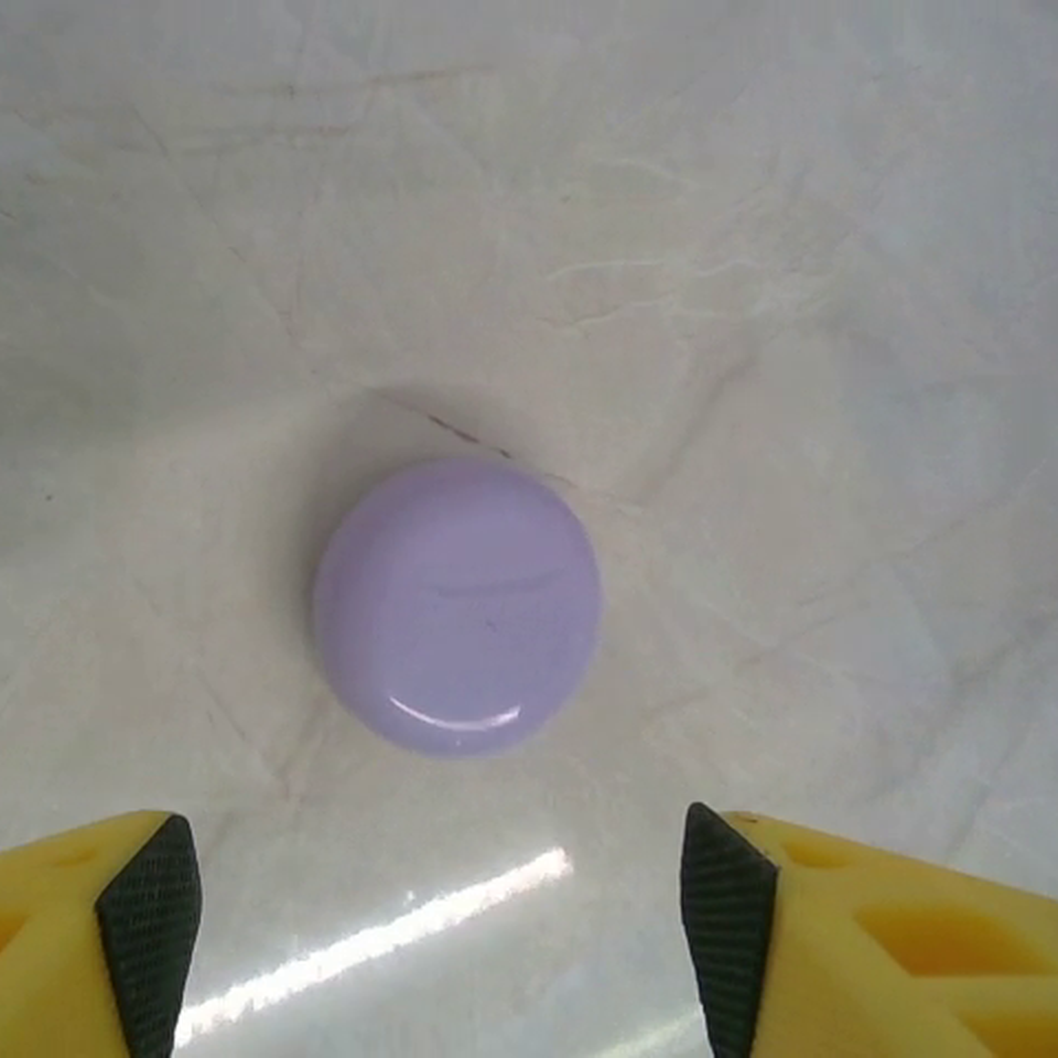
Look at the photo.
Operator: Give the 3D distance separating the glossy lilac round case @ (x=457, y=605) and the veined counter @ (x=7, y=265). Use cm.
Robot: Just about 8.2 centimetres.
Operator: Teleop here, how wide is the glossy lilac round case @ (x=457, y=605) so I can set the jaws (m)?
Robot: Looks like 0.048 metres.
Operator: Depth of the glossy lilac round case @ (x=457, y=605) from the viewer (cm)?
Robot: About 13.7 centimetres.
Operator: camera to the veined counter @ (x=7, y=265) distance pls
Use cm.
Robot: Maybe 12.1 centimetres.
